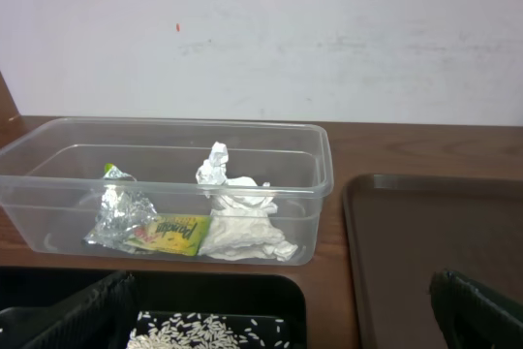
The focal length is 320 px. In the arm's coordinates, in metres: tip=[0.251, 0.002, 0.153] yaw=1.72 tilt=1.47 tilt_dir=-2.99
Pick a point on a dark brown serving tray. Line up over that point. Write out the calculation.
Dark brown serving tray: pixel (501, 231)
Spot straight below the gripper: below the picture
Error right in the picture ≈ 0.251 m
Error up in the picture ≈ 0.205 m
Picture right, in the arm's axes = (cos(yaw), sin(yaw)) = (cos(1.72), sin(1.72)) = (-0.149, 0.989)
Picture up, in the arm's axes = (-sin(yaw), cos(yaw)) = (-0.989, -0.149)
Move = error right × picture right + error up × picture up = 0.251 × (-0.149, 0.989) + 0.205 × (-0.989, -0.149) = (-0.240, 0.218) m
Target = tip + move = (0.251, 0.002) + (-0.240, 0.218) = (0.011, 0.220) m
Length of the move = √((-0.240)² + 0.218²) = 0.324 m
Lined up before the move (within 0.02 m)? 0.324 ≥ 0.02, so no
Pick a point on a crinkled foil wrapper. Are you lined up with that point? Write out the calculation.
Crinkled foil wrapper: pixel (127, 213)
Spot straight below the gripper: below the picture
Error right in the picture ≈ -0.133 m
Error up in the picture ≈ 0.150 m
Picture right, in the arm's axes = (cos(yaw), sin(yaw)) = (cos(1.72), sin(1.72)) = (-0.149, 0.989)
Picture up, in the arm's axes = (-sin(yaw), cos(yaw)) = (-0.989, -0.149)
Move = error right × picture right + error up × picture up = -0.133 × (-0.149, 0.989) + 0.150 × (-0.989, -0.149) = (-0.129, -0.154) m
Target = tip + move = (0.251, 0.002) + (-0.129, -0.154) = (0.122, -0.152) m
Length of the move = √((-0.129)² + (-0.154)²) = 0.201 m
Lined up (within 0.02 m)? 0.201 ≥ 0.02, so no
